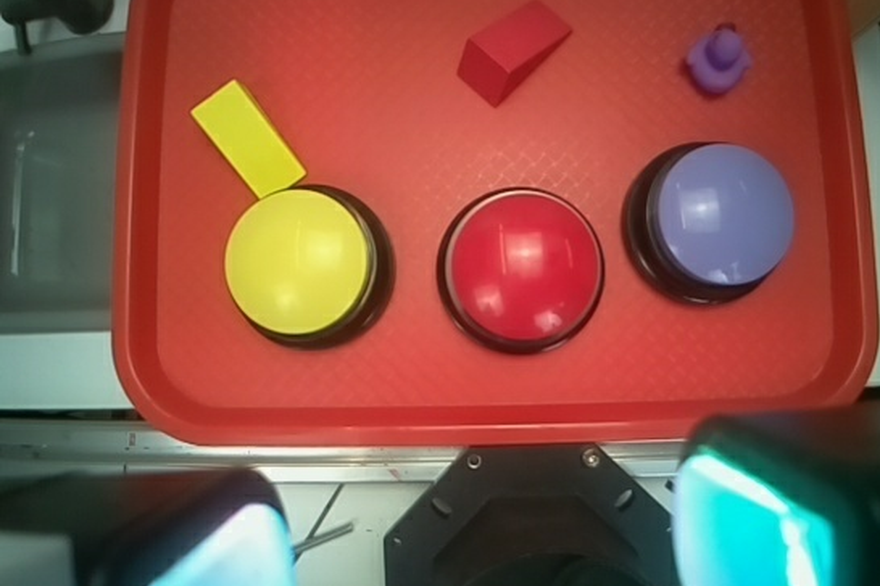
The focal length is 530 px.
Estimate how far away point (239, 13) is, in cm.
29.5
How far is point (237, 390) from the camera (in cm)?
28.3
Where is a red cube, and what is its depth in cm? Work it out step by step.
Pixel: (513, 50)
Edges: (489, 26), (532, 70)
Span in the image = √((532 − 489)² + (70 − 26)²) = 62 px
True span ≈ 3.2 cm
Depth = focal length × true span ÷ span in the image = 530 × 3.2 ÷ 62 = 27.4 cm
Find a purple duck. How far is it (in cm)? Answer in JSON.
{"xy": [721, 58], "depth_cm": 27.6}
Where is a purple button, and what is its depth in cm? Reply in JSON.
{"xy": [709, 219], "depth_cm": 25.5}
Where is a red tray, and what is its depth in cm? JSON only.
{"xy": [163, 351], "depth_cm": 28.4}
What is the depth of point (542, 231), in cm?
25.5
